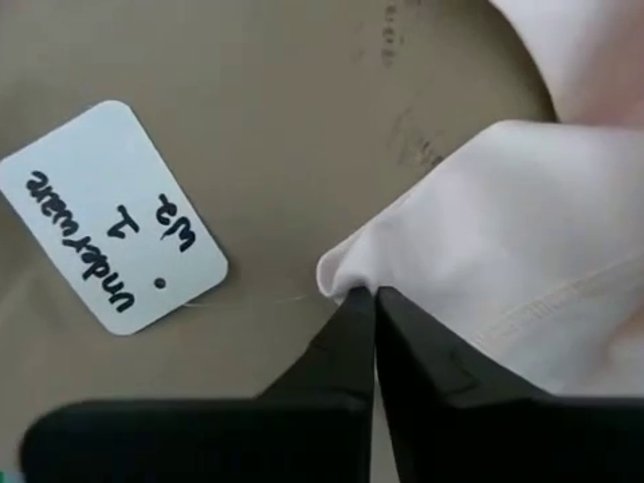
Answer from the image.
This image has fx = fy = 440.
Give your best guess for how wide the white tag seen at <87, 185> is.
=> 35 millimetres
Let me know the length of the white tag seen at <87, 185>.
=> 52 millimetres
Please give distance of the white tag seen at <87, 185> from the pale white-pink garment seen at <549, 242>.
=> 121 millimetres
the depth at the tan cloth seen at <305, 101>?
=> 112 millimetres
